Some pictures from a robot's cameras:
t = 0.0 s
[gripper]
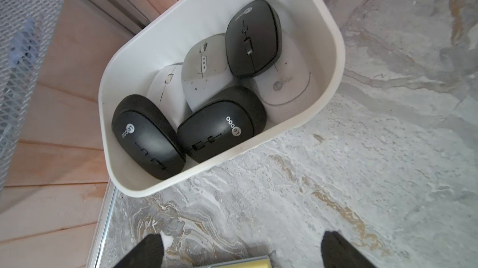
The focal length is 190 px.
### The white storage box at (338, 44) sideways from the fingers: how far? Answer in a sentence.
I need to move sideways to line up with the white storage box at (338, 44), and the move is 0.069m to the right.

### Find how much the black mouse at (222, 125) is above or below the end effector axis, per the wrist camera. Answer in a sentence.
Relative to where the jaws point in the wrist view, the black mouse at (222, 125) is 0.007m up.

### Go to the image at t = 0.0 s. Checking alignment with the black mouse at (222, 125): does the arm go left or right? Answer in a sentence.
The black mouse at (222, 125) lies to the gripper's left.

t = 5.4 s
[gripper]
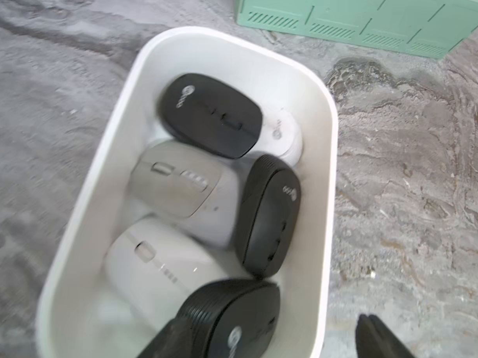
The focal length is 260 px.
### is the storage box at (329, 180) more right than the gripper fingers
Yep.

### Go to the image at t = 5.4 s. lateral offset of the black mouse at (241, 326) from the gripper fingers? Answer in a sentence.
In the left-right direction, the black mouse at (241, 326) is displaced from the claw by 0.020m to the left.

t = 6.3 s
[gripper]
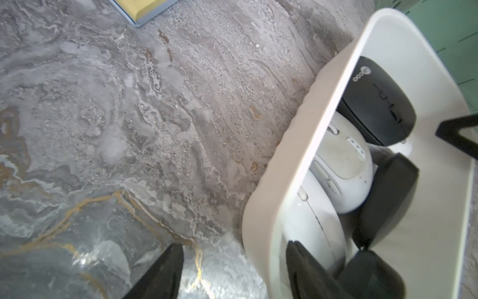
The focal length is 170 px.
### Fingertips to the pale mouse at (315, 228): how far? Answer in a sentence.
The gap from the gripper tips to the pale mouse at (315, 228) is around 0.071m.

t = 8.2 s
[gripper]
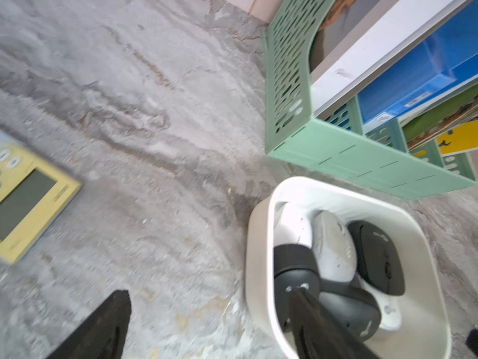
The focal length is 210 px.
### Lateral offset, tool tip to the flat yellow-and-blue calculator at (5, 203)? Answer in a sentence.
The side-to-side move that centers the gripper on the flat yellow-and-blue calculator at (5, 203) is 0.173m to the left.

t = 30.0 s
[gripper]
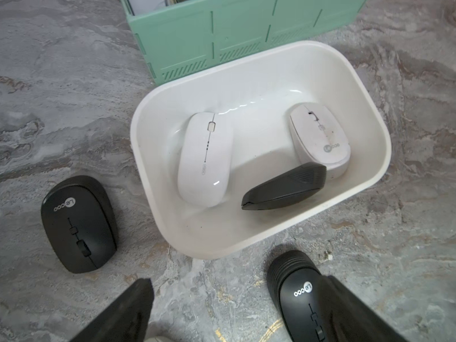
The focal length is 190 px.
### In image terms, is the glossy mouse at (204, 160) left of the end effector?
Yep.

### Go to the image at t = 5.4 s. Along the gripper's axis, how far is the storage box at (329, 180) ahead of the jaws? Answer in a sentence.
The approach depth from the fingertips to the storage box at (329, 180) is about 0.122m.

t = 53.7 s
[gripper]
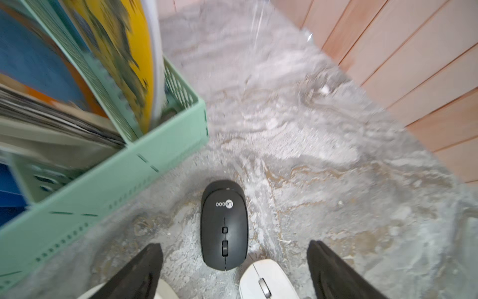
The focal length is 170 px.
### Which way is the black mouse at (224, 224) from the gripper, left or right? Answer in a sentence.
The side of the gripper that the black mouse at (224, 224) is on is the left.

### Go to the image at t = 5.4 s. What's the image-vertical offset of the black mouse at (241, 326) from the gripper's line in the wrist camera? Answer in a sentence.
The up/down move of the end effector in its own frame that lines it up with the black mouse at (241, 326) is 0.068m down.

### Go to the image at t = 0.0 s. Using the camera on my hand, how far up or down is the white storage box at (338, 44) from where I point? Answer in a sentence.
Relative to where the jaws point in the wrist view, the white storage box at (338, 44) is 0.077m up.

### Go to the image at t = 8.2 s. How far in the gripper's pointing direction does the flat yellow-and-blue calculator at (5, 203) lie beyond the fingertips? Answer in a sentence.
Along where the gripper points, the separation between its tips and the flat yellow-and-blue calculator at (5, 203) is 0.086m.

